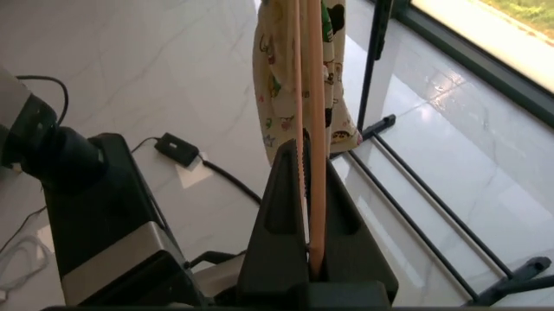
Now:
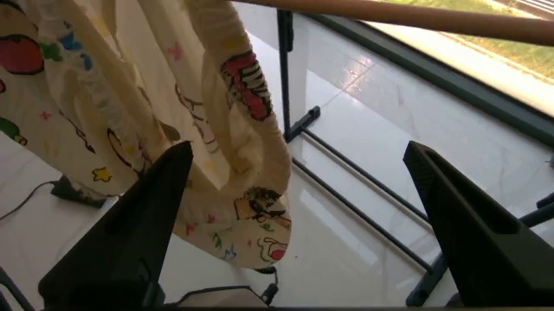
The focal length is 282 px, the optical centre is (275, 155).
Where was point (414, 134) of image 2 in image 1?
[494, 160]
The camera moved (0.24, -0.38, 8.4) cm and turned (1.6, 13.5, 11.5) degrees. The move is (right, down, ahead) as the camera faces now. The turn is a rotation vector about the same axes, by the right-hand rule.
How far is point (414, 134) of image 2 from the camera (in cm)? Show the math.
Match in image 1: (494, 160)
Lens distortion: small
With the camera's turn undone = (494, 160) rotated by (-1.6, -13.5, -11.5) degrees = (401, 135)
Parallax in x = 401 - 414 = -13 px
Pixels from centre = 401 - 275 = 126 px
Depth = (focal length * move right - pixels from centre * move ahead) / parallax = (282 * 0.24 - 126 * 8.4) / (-13) = (67.68 - 1058.4) / (-13) = -990.72 / (-13) = 76.2 cm
